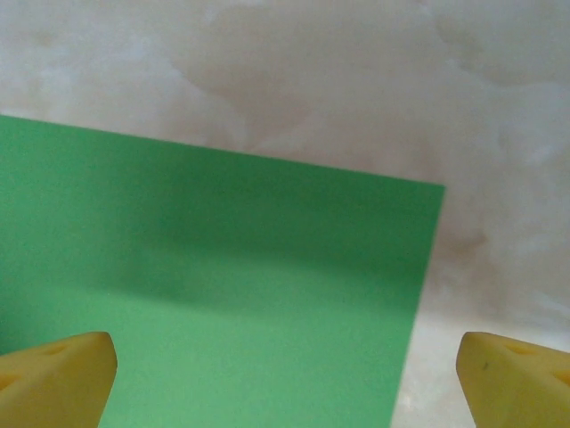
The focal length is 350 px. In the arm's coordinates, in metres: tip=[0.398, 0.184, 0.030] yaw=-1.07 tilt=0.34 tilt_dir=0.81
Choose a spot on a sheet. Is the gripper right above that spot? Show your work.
Sheet: at (223, 267)
Spot straight below the gripper: (293, 321)
Gap right in the image ~ -0.022 m
Gap up in the image ~ 0.018 m
Image right, in the arm's axes = (cos(yaw), sin(yaw)) = (cos(-1.07), sin(-1.07)) = (0.480, -0.877)
Image up, in the arm's axes = (-sin(yaw), cos(yaw)) = (0.877, 0.480)
Move = gap right * image right + gap up * image up = -0.022 * (0.480, -0.877) + 0.018 * (0.877, 0.480) = (0.005, 0.028) m
Target = tip + move = (0.398, 0.184) + (0.005, 0.028) = (0.403, 0.212) m
Length of the move = sqrt(0.005**2 + 0.028**2) = 0.028 m
Lined up (within 0.02 m)? 0.028 >= 0.02, so no
